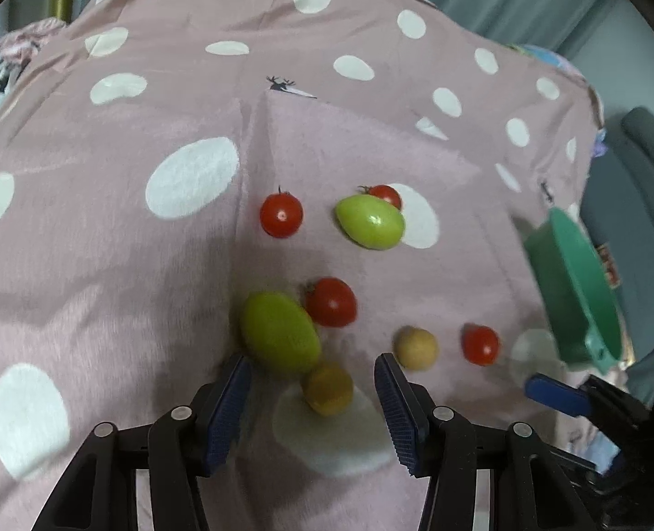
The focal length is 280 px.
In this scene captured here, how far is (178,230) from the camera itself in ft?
0.461

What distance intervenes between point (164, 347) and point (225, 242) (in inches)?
2.33

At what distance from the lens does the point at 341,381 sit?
0.130 m

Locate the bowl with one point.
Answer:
[579,284]

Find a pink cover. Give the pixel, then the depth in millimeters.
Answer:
(88,270), 117 millimeters

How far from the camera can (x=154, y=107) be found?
195mm

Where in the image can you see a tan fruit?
(327,387)

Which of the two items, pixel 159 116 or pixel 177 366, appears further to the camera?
pixel 159 116

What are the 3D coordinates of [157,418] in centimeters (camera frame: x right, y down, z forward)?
(-7.4, 6.6, 9.4)

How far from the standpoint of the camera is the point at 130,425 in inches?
3.46

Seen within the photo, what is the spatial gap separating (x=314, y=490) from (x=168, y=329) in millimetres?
96

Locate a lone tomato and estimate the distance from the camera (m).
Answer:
(281, 215), 0.169 m

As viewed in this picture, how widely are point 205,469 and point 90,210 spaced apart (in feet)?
0.563

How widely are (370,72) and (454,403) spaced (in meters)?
0.473

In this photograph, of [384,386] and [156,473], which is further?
[384,386]

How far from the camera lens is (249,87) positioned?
264mm

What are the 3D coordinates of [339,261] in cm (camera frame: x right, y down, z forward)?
(0.9, -0.3, 19.2)

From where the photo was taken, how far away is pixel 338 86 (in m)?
0.339

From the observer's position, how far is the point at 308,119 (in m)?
0.232

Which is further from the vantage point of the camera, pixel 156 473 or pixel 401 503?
pixel 401 503

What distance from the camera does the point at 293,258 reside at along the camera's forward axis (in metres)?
0.178
